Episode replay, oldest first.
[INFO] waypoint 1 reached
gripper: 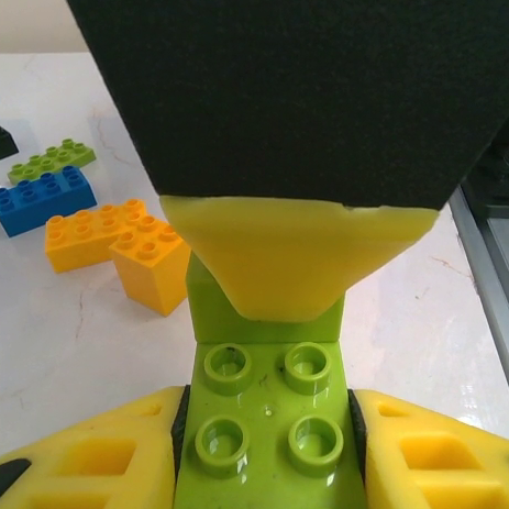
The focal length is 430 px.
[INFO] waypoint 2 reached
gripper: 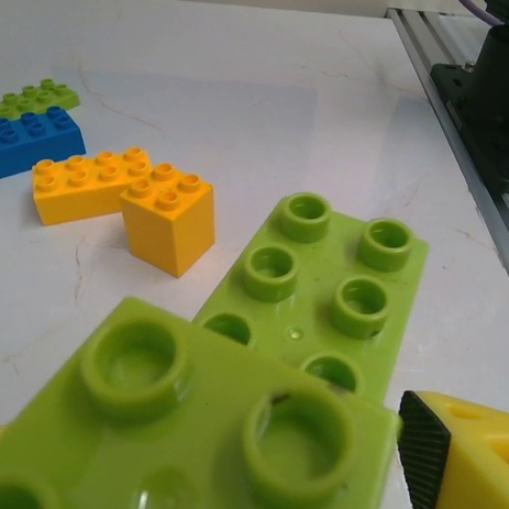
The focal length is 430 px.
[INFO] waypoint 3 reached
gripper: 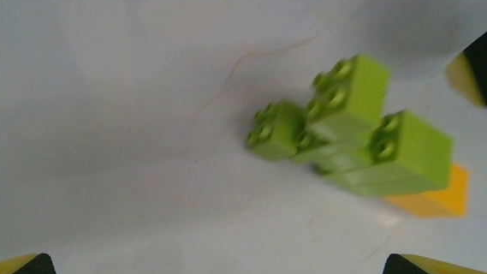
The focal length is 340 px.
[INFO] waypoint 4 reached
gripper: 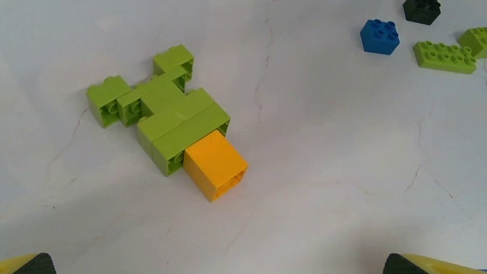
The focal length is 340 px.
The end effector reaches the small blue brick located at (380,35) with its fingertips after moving 17.5 cm right, 2.3 cm up and 30.7 cm forward.
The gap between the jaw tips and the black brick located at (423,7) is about 44.1 cm.
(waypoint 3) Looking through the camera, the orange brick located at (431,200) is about 20.4 cm away.
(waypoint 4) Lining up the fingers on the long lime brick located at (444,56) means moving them 25.4 cm right and 0.0 cm up.
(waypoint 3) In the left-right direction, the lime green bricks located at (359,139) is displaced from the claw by 7.1 cm right.
